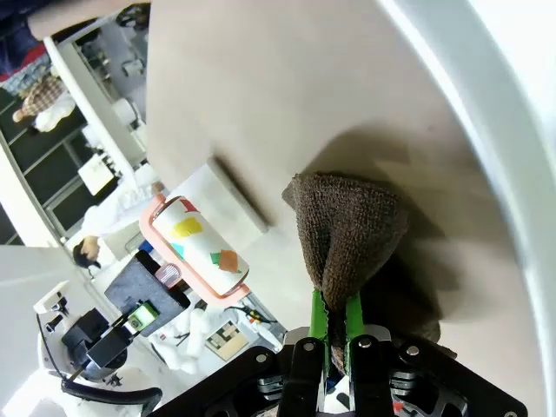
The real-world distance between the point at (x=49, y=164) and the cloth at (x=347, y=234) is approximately 603.0 cm.
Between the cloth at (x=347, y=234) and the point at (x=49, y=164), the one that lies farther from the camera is the point at (x=49, y=164).
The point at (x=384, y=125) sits 14.0 cm from the camera.
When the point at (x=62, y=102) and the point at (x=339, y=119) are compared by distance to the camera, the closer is the point at (x=339, y=119).
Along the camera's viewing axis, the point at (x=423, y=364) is 8.2 cm out.
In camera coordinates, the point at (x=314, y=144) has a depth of 19.4 cm.
